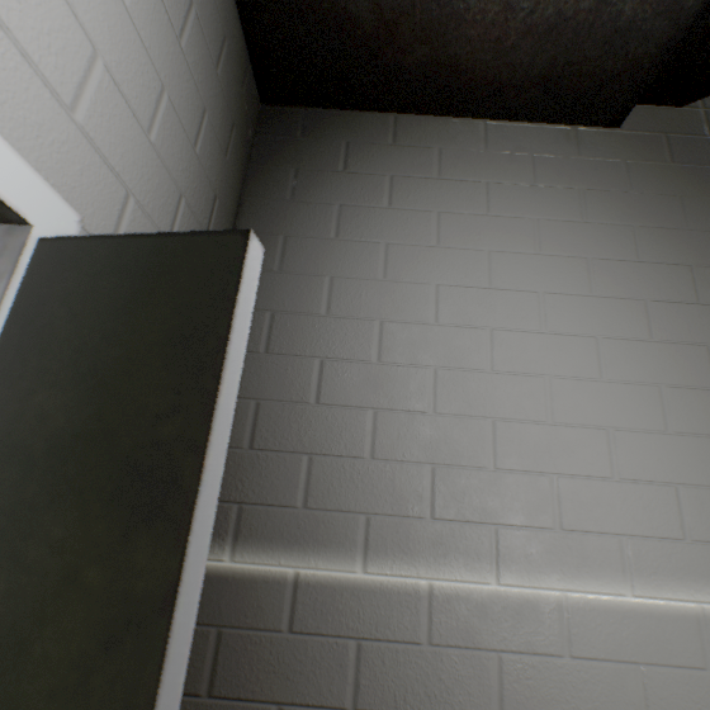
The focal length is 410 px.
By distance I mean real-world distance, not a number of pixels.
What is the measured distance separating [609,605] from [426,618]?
54cm

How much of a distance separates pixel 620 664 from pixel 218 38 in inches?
89.4

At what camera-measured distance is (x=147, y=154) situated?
3.27ft

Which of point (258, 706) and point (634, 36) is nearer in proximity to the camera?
point (258, 706)

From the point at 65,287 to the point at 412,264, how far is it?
117 centimetres

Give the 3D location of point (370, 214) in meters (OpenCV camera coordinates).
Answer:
(0.07, -0.57, 1.64)

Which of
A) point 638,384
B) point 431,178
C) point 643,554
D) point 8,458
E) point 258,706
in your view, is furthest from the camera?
point 431,178

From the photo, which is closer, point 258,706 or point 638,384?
point 258,706

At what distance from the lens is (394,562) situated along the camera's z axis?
1230 millimetres

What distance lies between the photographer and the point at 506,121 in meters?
1.79

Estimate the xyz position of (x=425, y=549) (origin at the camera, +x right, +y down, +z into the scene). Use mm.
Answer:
(217, 594, 1240)

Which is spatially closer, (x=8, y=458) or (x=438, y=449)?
(x=8, y=458)

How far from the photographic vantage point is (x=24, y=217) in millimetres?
643

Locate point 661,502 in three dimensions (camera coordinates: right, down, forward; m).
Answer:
(0.98, 0.47, 1.27)

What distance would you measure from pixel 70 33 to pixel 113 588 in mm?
908

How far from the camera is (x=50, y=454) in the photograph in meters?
0.53

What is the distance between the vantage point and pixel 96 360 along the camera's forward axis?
1.87 ft

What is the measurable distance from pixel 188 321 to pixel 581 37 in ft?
5.78

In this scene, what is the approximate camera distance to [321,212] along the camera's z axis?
64.7 inches

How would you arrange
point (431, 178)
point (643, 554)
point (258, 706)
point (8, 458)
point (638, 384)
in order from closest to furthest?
point (8, 458)
point (258, 706)
point (643, 554)
point (638, 384)
point (431, 178)

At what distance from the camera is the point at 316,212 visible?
1644mm

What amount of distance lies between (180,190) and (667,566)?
183 cm

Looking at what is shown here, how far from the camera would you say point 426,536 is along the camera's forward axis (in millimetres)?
1251
